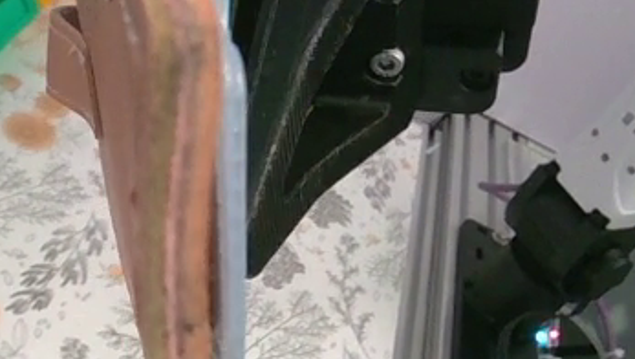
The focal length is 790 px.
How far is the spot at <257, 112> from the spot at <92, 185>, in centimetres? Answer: approx 46.4 cm
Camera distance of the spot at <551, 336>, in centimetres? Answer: Around 66.5 cm.
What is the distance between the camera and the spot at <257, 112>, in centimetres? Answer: Roughly 13.2 cm from the viewpoint.
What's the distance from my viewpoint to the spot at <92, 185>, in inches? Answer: Roughly 22.4 in from the viewpoint.
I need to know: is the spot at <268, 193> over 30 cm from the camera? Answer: No.
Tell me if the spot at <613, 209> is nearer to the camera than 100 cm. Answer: Yes.
